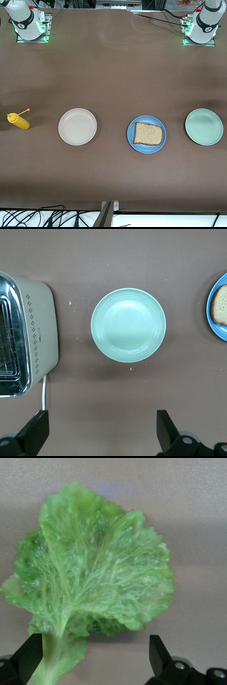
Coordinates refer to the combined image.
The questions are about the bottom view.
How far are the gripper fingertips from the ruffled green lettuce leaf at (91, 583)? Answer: 6.4 centimeters
